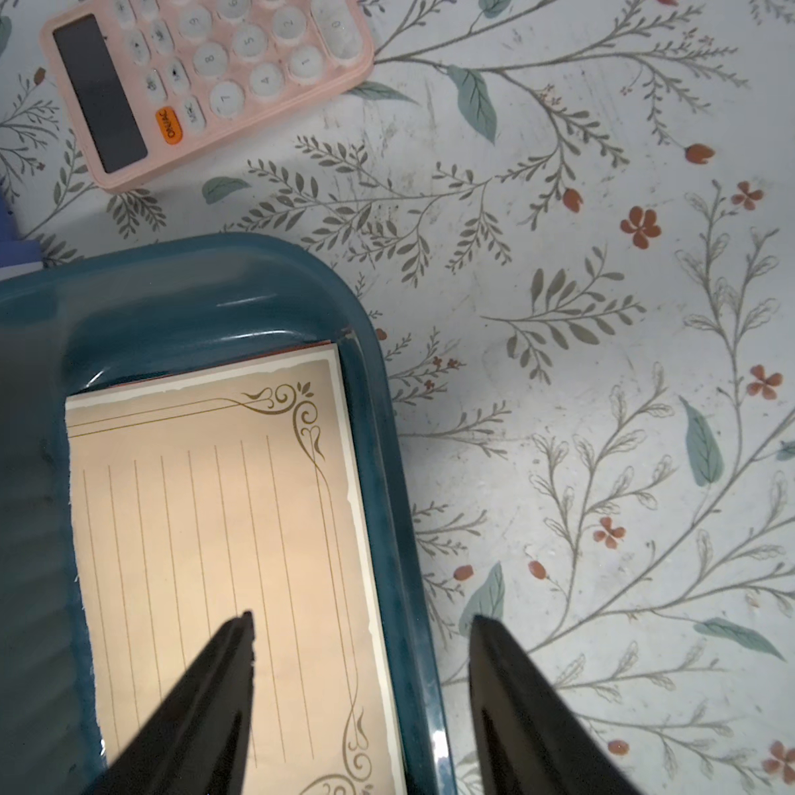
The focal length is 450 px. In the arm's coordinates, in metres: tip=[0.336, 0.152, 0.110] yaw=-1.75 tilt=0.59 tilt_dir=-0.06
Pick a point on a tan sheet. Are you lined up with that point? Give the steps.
Tan sheet: pixel (218, 496)
Spot straight below the gripper: (387, 543)
Offset right in the image ≈ -0.075 m
Offset up in the image ≈ 0.019 m
Image right, in the arm's axes = (cos(yaw), sin(yaw)) = (cos(-1.75), sin(-1.75)) = (-0.178, -0.984)
Image up, in the arm's axes = (-sin(yaw), cos(yaw)) = (0.984, -0.178)
Move = offset right × image right + offset up × image up = -0.075 × (-0.178, -0.984) + 0.019 × (0.984, -0.178) = (0.032, 0.070) m
Goal = tip + move = (0.336, 0.152) + (0.032, 0.070) = (0.368, 0.222) m
Distance to move = √(0.032² + 0.070²) = 0.077 m
Lined up (within 0.02 m)? 0.077 ≥ 0.02, so no
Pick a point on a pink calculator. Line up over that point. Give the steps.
Pink calculator: pixel (204, 75)
Spot straight below the gripper: (387, 543)
Offset right in the image ≈ -0.082 m
Offset up in the image ≈ 0.195 m
Image right, in the arm's axes = (cos(yaw), sin(yaw)) = (cos(-1.75), sin(-1.75)) = (-0.178, -0.984)
Image up, in the arm's axes = (-sin(yaw), cos(yaw)) = (0.984, -0.178)
Move = offset right × image right + offset up × image up = -0.082 × (-0.178, -0.984) + 0.195 × (0.984, -0.178) = (0.206, 0.046) m
Goal = tip + move = (0.336, 0.152) + (0.206, 0.046) = (0.542, 0.198) m
Distance to move = √(0.206² + 0.046²) = 0.211 m
Lined up before moving (within 0.02 m)? 0.211 ≥ 0.02, so no
